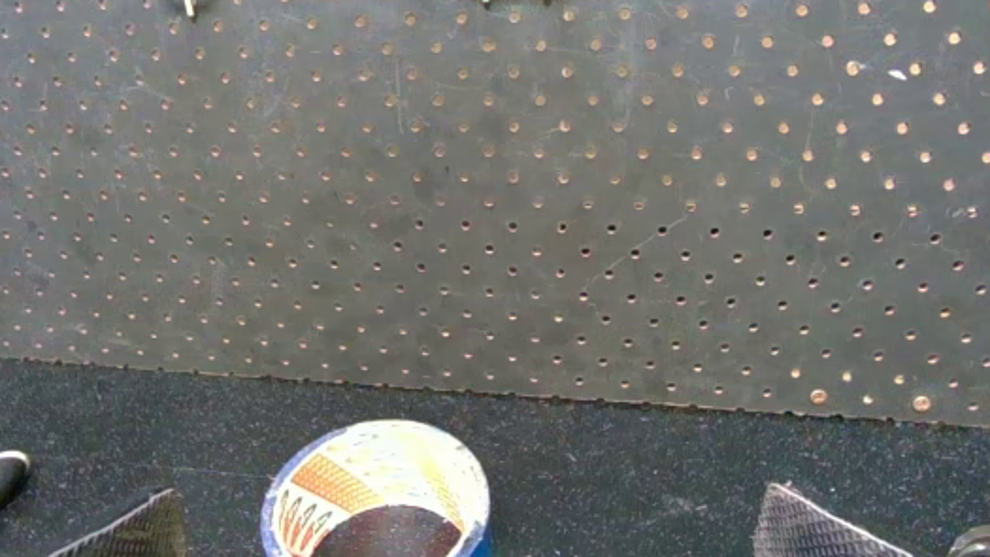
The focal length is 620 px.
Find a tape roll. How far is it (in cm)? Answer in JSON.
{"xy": [385, 467], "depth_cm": 28.0}
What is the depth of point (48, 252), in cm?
38.6
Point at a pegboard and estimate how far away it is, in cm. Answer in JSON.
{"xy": [691, 185], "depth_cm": 30.0}
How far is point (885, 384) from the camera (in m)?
0.318
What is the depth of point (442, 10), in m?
0.292
